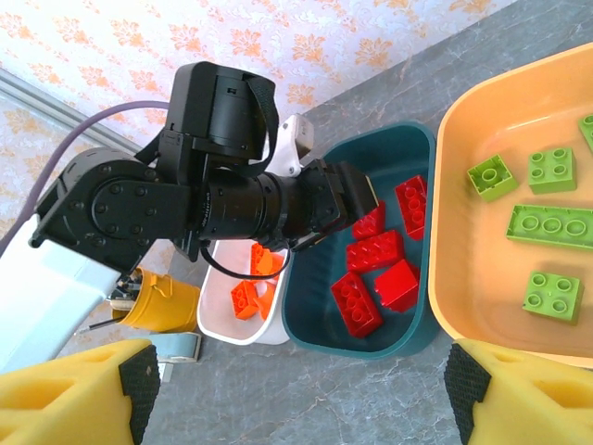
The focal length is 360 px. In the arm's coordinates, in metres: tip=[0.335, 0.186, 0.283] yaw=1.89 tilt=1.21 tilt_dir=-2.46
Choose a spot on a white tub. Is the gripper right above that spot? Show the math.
White tub: at (218, 324)
Where the gripper would land: (556, 428)
Offset right in the image ≈ -0.350 m
Offset up in the image ≈ 0.142 m
Image right, in the arm's axes = (cos(yaw), sin(yaw)) = (cos(1.89), sin(1.89)) = (-0.314, 0.949)
Image up, in the arm's axes = (-sin(yaw), cos(yaw)) = (-0.949, -0.314)
Move = offset right × image right + offset up × image up = -0.350 × (-0.314, 0.949) + 0.142 × (-0.949, -0.314) = (-0.025, -0.377) m
Goal = tip + move = (0.335, 0.186) + (-0.025, -0.377) = (0.310, -0.191) m
Length of the move = √((-0.025)² + (-0.377)²) = 0.378 m
Lined up (within 0.02 m)? 0.378 ≥ 0.02, so no
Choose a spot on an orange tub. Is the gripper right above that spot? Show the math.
Orange tub: at (444, 166)
Where the gripper would land: (556, 428)
Offset right in the image ≈ -0.003 m
Offset up in the image ≈ 0.205 m
Image right, in the arm's axes = (cos(yaw), sin(yaw)) = (cos(1.89), sin(1.89)) = (-0.314, 0.949)
Image up, in the arm's axes = (-sin(yaw), cos(yaw)) = (-0.949, -0.314)
Move = offset right × image right + offset up × image up = -0.003 × (-0.314, 0.949) + 0.205 × (-0.949, -0.314) = (-0.194, -0.067) m
Goal = tip + move = (0.335, 0.186) + (-0.194, -0.067) = (0.141, 0.119) m
Length of the move = √((-0.194)² + (-0.067)²) = 0.205 m
Lined up (within 0.02 m)? 0.205 ≥ 0.02, so no
